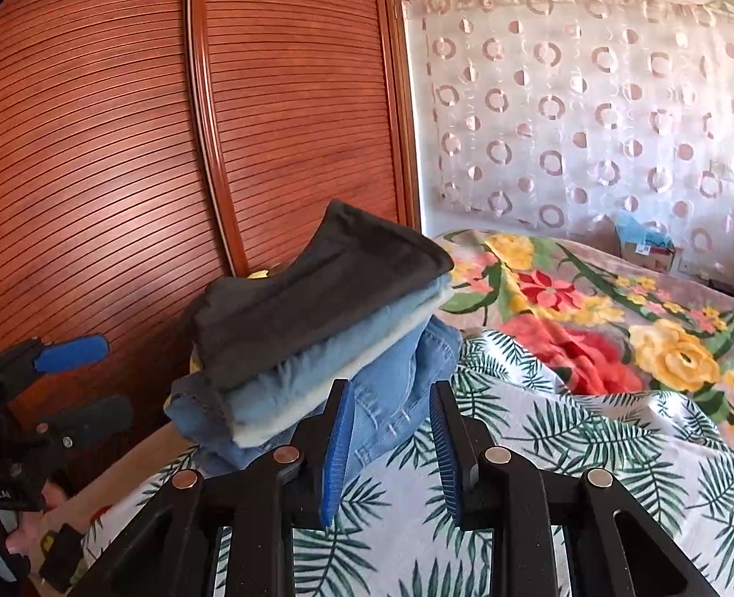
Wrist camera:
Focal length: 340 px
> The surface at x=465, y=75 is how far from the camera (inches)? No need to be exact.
66 inches
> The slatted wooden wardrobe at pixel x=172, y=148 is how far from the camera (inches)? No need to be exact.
26 inches
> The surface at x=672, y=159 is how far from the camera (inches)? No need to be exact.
43 inches
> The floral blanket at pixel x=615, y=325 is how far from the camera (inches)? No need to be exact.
31 inches
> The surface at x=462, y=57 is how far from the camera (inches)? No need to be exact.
64 inches
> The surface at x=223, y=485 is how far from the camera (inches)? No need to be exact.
3 inches
